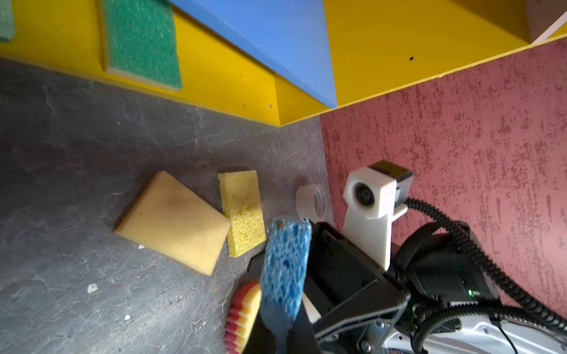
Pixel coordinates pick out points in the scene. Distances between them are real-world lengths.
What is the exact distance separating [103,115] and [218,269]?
0.220 m

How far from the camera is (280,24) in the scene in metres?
0.227

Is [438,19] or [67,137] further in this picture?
[438,19]

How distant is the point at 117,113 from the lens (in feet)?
0.680

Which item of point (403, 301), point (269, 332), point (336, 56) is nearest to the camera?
point (269, 332)

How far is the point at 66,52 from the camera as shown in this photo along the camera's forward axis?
17.2cm

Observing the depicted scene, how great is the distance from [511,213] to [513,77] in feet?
1.076

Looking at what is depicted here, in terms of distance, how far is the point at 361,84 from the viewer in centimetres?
36.3

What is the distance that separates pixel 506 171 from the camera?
52.5 centimetres

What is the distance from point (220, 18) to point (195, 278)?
10.38 inches

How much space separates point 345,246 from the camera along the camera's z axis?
0.599ft

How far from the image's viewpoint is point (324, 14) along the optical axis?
0.383 m

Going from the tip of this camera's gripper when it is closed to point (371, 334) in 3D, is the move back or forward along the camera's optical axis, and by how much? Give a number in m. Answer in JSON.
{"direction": "forward", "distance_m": 0.053}

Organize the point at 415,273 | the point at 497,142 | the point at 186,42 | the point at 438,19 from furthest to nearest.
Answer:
the point at 497,142 → the point at 438,19 → the point at 186,42 → the point at 415,273

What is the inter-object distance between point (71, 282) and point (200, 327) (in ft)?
0.488

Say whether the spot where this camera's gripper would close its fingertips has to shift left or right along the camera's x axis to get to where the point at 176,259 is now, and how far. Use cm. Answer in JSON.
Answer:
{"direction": "left", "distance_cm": 11.5}

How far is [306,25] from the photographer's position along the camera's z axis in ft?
0.970

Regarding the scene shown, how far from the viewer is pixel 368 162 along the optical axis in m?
0.700

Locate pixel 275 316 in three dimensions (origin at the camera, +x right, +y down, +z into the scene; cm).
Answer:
(-0.2, 4.3, 6.5)

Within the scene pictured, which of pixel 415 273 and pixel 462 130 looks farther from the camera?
pixel 462 130

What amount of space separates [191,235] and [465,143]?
0.723m

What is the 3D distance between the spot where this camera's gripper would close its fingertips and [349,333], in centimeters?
9.9

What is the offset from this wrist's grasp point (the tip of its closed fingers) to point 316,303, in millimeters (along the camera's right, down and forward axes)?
(34, 63, 96)

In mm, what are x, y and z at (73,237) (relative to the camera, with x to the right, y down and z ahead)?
(-177, 50, 170)

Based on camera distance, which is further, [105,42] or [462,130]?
[462,130]

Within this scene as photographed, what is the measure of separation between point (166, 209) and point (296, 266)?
0.649 feet

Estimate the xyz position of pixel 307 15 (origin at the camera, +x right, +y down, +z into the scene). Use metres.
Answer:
(0.040, -0.228, 0.304)
